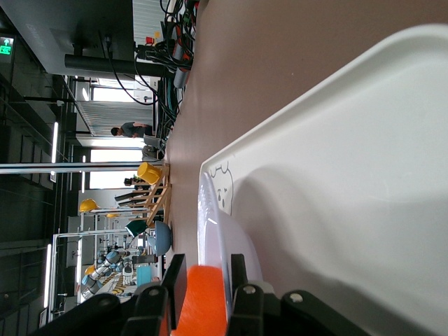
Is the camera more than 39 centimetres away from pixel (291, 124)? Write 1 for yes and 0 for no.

0

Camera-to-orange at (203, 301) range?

approx. 17.3 centimetres

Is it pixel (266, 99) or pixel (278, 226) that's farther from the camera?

pixel (266, 99)

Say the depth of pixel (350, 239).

approx. 12.9 centimetres

